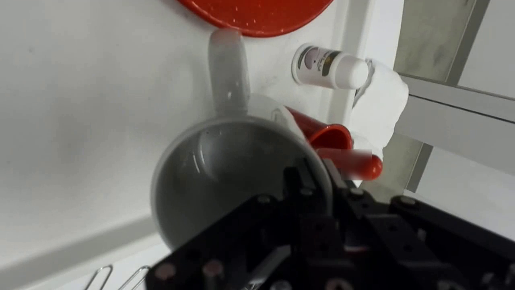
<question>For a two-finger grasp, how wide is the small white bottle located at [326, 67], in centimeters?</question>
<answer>3.5 centimeters.</answer>
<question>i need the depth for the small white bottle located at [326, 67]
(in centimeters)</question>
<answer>28.3 centimeters.</answer>
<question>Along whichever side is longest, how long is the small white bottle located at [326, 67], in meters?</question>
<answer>0.078 meters.</answer>
